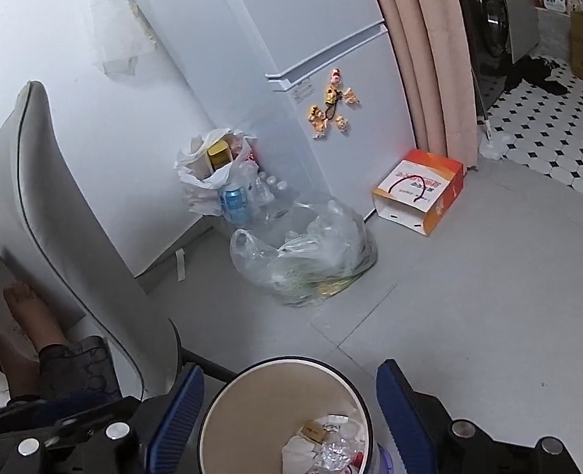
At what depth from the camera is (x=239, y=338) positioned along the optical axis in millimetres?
975

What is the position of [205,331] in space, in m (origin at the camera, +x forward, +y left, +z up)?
(1.043, 0.288, -0.311)

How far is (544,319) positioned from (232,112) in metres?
1.093

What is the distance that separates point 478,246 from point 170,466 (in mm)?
1004

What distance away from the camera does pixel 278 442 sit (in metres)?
0.526

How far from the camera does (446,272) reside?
2.828ft

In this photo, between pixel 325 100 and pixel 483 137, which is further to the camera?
pixel 483 137

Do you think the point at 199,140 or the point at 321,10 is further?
the point at 199,140

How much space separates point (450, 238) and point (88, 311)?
0.950 meters

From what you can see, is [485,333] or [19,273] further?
[485,333]

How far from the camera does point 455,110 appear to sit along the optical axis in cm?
88.1

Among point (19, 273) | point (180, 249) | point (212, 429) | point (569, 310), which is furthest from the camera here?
point (180, 249)

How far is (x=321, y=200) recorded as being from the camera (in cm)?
79.3

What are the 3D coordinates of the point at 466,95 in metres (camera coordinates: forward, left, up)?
(0.836, -0.526, 0.448)

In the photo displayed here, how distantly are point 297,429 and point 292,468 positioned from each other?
0.079 meters

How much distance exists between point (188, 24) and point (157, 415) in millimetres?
948

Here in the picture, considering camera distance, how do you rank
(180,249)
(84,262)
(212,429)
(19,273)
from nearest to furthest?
(84,262), (212,429), (19,273), (180,249)

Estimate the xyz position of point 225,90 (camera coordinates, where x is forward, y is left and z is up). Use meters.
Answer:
(0.907, 0.193, 0.443)

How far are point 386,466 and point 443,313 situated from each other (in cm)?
41.9

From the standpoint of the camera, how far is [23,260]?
550 mm

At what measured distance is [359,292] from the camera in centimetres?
92.9

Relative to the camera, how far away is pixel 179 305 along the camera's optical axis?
116.6 cm

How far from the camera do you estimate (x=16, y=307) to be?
0.539m
